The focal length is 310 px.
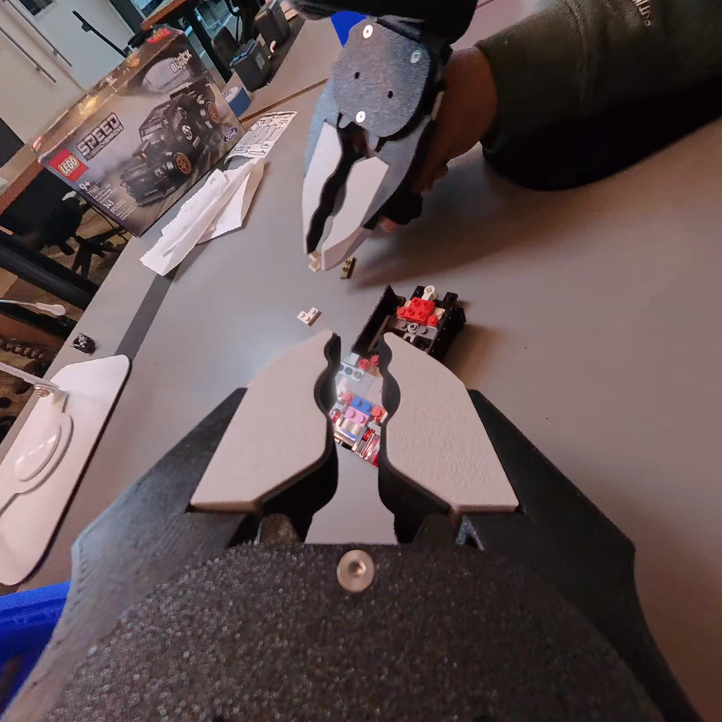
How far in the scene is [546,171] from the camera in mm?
228

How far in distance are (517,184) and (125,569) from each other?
0.313 m

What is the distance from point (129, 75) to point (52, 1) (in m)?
5.949

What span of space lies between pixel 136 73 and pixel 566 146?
54.2 centimetres

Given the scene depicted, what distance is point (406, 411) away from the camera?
8.6 centimetres

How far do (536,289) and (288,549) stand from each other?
0.214 m

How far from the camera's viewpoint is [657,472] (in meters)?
0.141

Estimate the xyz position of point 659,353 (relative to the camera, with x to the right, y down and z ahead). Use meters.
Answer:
(0.157, -0.004, 0.160)

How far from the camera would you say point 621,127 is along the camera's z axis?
21.0 centimetres

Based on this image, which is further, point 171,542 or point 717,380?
point 717,380

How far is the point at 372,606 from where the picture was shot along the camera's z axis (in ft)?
0.149

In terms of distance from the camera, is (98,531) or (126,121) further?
(126,121)

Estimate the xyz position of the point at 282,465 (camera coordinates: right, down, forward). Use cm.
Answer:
(-1.8, 2.4, 7.0)

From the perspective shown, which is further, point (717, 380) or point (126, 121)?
point (126, 121)

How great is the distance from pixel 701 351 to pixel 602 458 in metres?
0.075

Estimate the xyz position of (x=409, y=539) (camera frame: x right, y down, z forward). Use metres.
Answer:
(0.027, 0.098, 0.169)

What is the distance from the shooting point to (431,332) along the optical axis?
208 mm

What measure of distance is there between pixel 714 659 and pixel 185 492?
0.191 meters

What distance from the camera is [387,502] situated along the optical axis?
0.247 ft

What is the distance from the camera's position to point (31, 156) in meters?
1.345

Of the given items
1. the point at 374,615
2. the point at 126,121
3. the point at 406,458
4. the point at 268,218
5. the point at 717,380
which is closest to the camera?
the point at 374,615

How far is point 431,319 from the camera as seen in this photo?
0.671 ft

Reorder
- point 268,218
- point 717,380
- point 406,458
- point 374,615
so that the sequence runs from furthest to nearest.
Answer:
point 268,218 → point 717,380 → point 406,458 → point 374,615
